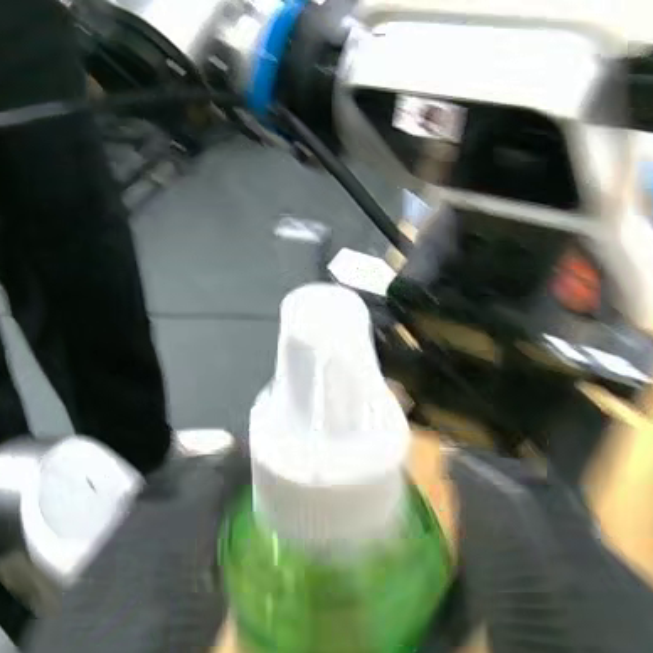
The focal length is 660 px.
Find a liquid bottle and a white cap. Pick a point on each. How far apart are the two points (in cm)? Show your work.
Liquid bottle: pixel (335, 556), depth ~ 8.8 cm
White cap: pixel (329, 436), depth ~ 8.0 cm
Offset in the image plane ~ 1.6 cm
Depth offset = 8.8 - 8.0 = 0.8 cm
Total distance = sqrt(offset in the image plane**2 + depth offset**2) = sqrt(1.6**2 + 0.8**2) = 1.8 cm
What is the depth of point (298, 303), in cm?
8.2
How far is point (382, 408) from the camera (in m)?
0.08
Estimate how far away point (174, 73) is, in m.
0.25
